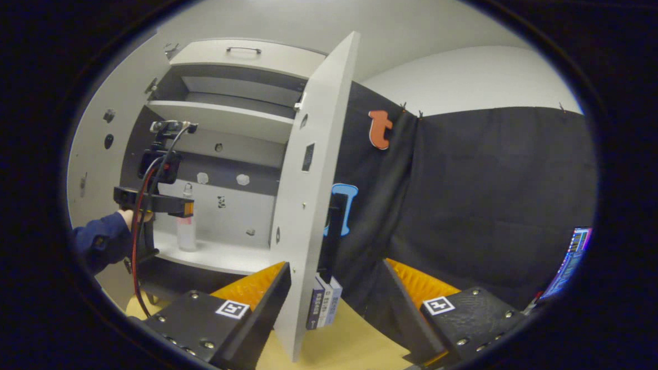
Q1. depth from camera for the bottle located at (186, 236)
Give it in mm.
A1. Roughly 409mm.

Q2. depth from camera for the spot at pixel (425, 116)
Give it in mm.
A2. Roughly 1116mm.

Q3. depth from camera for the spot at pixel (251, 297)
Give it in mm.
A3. Roughly 80mm.

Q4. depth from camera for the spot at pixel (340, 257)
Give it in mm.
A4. Roughly 990mm.

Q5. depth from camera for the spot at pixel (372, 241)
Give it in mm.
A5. Roughly 1082mm.

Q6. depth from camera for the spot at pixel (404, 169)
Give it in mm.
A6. Roughly 1092mm.

